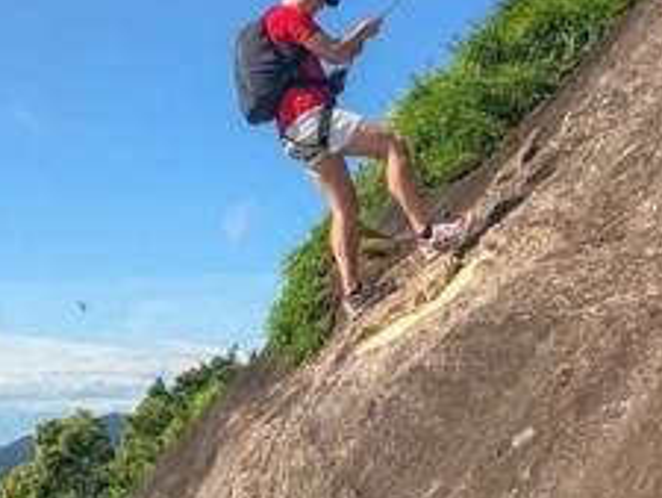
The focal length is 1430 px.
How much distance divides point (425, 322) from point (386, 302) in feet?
3.43

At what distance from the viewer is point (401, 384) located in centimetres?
1123

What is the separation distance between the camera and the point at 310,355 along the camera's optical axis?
45.3ft

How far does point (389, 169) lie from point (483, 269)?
1.39 metres

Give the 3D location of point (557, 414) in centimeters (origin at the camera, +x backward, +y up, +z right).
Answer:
(-995, -110, 150)

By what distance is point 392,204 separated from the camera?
15.1m

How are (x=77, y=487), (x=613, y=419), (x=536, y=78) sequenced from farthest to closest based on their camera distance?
(x=77, y=487) > (x=536, y=78) > (x=613, y=419)

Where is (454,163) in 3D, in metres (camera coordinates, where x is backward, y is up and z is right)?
(-14.60, 0.86, 1.22)

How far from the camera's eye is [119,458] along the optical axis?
70.3 m

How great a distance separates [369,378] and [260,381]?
3.22 m

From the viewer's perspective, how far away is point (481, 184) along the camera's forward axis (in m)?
13.5

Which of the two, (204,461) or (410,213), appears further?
(204,461)

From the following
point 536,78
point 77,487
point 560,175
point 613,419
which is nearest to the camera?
point 613,419

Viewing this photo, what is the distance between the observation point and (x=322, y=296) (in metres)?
14.2

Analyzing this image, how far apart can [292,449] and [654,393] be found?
134 inches

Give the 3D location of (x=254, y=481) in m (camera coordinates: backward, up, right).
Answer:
(-12.16, -1.96, -0.65)

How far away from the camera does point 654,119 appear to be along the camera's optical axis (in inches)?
448

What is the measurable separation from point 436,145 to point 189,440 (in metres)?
4.26

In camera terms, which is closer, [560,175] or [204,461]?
[560,175]

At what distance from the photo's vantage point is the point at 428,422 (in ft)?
35.4

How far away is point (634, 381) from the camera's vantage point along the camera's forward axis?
969 cm

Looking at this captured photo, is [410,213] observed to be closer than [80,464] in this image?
Yes

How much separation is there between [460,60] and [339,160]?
4.02 metres
